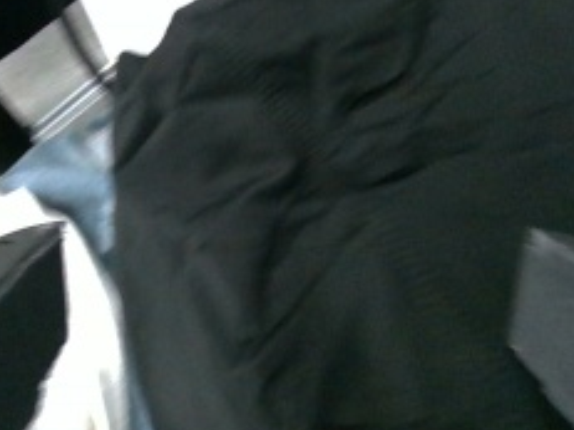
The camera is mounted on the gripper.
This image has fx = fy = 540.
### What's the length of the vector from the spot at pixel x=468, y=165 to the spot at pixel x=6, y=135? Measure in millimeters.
Straight line: 463 mm.

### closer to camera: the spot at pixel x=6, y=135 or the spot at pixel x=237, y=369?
Closer: the spot at pixel x=237, y=369

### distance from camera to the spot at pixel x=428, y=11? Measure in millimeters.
Its depth is about 177 mm.

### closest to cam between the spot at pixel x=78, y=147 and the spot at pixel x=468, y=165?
That's the spot at pixel x=468, y=165.

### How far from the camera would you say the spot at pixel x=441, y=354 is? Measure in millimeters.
Maybe 132 mm.

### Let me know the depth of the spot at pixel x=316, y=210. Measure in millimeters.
Roughly 164 mm from the viewpoint.

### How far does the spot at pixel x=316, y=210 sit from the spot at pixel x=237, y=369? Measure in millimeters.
Somewhere around 52 mm.

